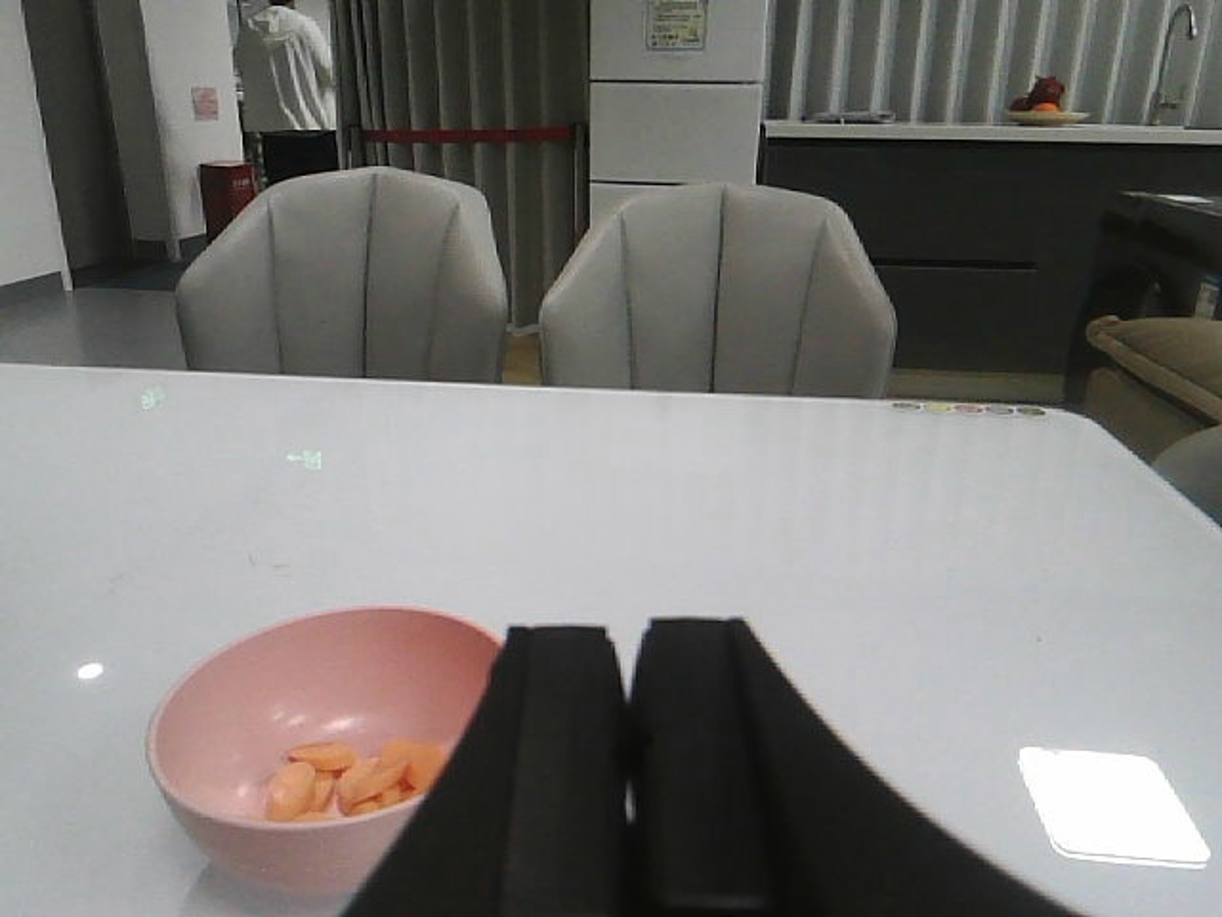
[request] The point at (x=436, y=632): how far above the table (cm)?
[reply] 5.1 centimeters
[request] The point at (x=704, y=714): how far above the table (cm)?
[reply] 21.5 centimeters
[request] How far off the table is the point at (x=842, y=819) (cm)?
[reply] 22.1 centimeters
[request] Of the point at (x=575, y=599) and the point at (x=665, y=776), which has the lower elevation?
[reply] the point at (x=575, y=599)
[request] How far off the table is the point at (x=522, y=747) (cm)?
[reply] 21.8 centimeters
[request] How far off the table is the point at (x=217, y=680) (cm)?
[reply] 5.1 centimeters
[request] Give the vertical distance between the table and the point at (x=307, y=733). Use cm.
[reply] 1.8 centimeters
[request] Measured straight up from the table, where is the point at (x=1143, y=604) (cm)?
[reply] 0.0 centimeters
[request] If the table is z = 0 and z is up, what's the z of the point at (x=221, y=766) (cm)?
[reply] 2.5 centimeters
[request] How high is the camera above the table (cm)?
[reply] 27.5 centimeters
